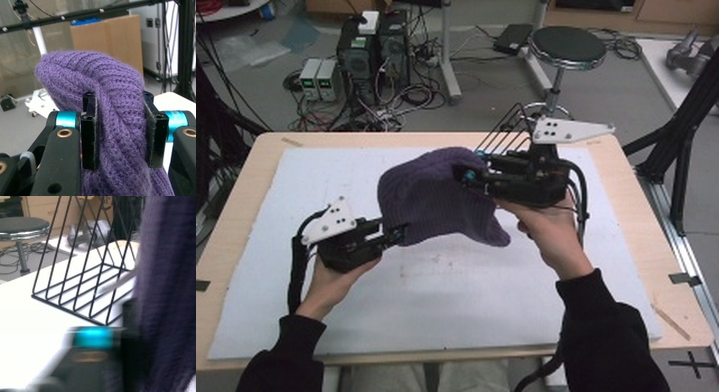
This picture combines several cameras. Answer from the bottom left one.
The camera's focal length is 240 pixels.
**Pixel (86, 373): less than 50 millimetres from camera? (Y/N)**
N

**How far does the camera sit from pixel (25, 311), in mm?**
400 millimetres

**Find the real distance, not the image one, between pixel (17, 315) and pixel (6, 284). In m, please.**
0.126 metres

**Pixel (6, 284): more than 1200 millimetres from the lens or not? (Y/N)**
N

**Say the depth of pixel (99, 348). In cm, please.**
7.6 centimetres

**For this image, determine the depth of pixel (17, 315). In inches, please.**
15.5 inches

